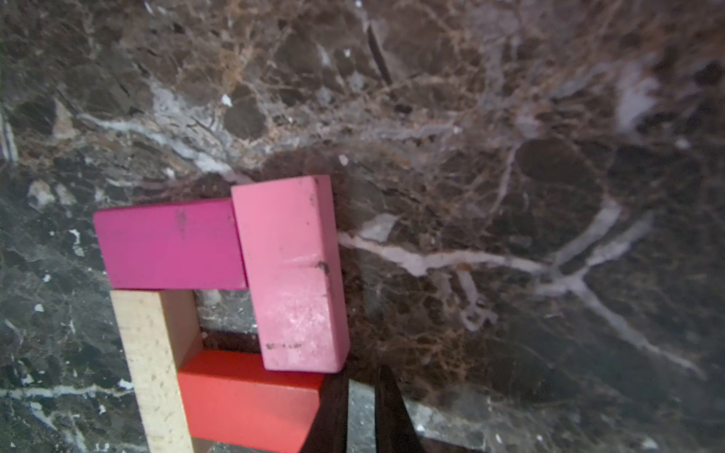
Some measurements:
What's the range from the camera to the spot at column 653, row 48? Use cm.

6.4 cm.

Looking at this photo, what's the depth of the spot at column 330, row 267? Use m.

0.081 m.

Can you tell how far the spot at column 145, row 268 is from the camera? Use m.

0.093 m.

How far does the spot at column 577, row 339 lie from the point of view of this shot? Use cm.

8.1 cm.

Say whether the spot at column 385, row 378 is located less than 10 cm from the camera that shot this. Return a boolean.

True

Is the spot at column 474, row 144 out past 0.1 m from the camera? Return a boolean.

False

